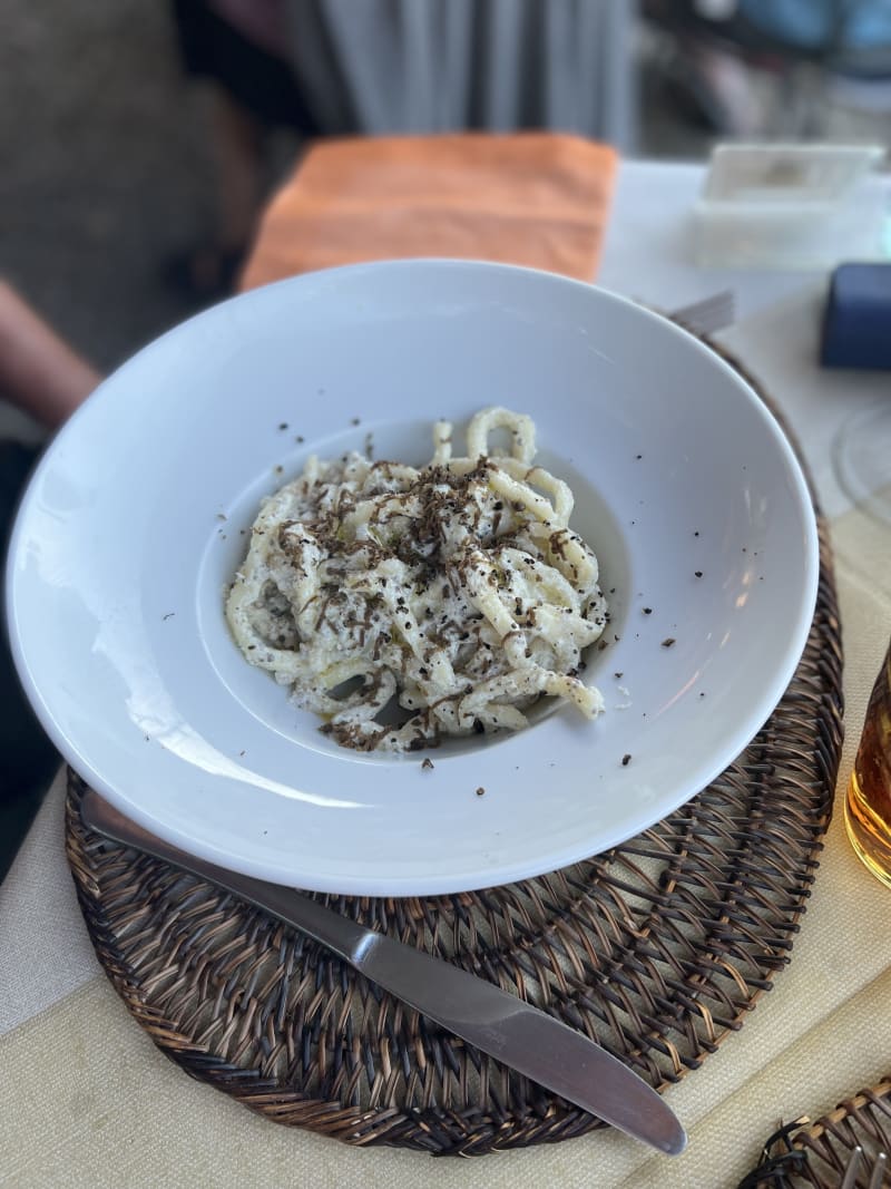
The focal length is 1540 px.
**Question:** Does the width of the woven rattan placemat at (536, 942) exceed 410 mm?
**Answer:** No

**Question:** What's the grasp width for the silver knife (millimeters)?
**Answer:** 19 mm

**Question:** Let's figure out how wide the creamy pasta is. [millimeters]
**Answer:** 120 mm

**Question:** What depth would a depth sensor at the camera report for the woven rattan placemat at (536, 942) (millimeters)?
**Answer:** 520 mm

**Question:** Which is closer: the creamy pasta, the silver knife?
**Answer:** The silver knife

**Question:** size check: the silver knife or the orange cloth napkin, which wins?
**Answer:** The silver knife

